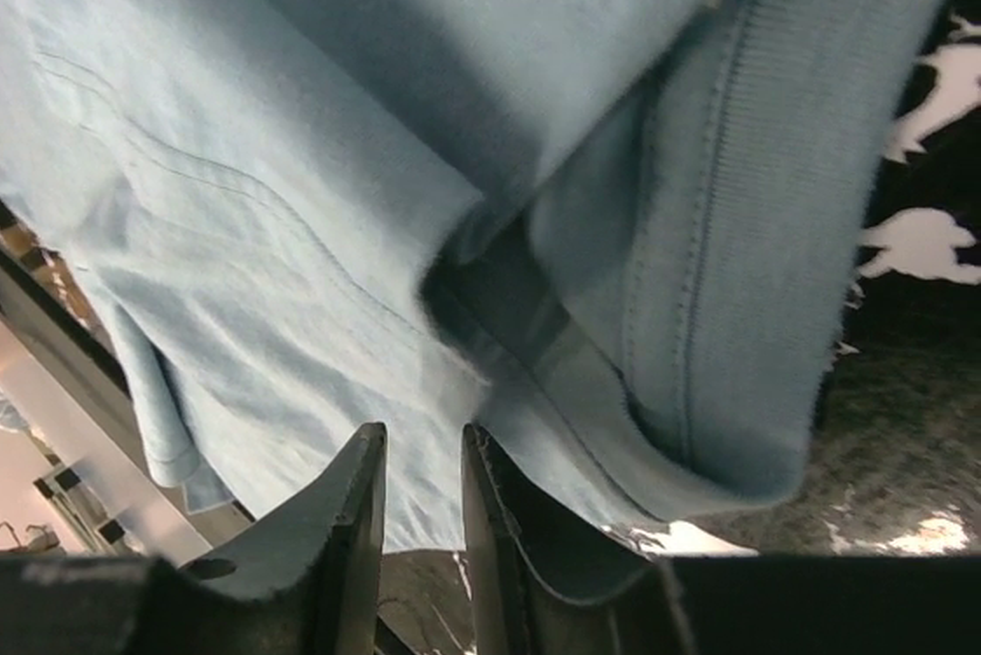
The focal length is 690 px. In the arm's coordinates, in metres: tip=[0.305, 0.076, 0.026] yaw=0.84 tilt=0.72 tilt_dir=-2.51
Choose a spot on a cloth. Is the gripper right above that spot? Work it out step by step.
Cloth: pixel (517, 177)
Spot straight below the gripper: (465, 399)
Error right in the image ≈ 0.010 m
Error up in the image ≈ 0.062 m
Image right, in the arm's axes = (cos(yaw), sin(yaw)) = (cos(0.84), sin(0.84)) = (0.667, 0.745)
Image up, in the arm's axes = (-sin(yaw), cos(yaw)) = (-0.745, 0.667)
Move = error right * image right + error up * image up = 0.010 * (0.667, 0.745) + 0.062 * (-0.745, 0.667) = (-0.040, 0.049) m
Goal = tip + move = (0.305, 0.076) + (-0.040, 0.049) = (0.265, 0.125) m
Length of the move = sqrt((-0.040)^2 + 0.049^2) = 0.063 m
Lined up (within 0.02 m)? 0.063 >= 0.02, so no
